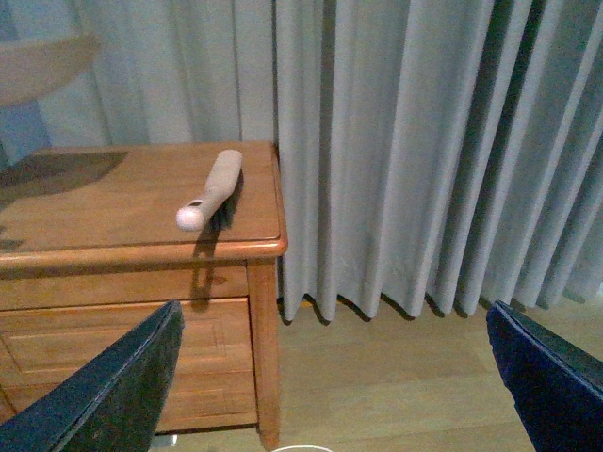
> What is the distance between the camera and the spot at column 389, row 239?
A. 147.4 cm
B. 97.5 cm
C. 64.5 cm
B
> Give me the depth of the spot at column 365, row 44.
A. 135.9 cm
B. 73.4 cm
B
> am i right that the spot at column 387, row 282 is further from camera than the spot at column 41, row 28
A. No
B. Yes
B
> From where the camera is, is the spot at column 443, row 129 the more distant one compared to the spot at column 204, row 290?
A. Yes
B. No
A
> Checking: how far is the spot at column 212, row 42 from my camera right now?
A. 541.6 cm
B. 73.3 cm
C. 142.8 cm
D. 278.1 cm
B
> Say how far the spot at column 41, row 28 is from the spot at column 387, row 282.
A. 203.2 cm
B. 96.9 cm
B
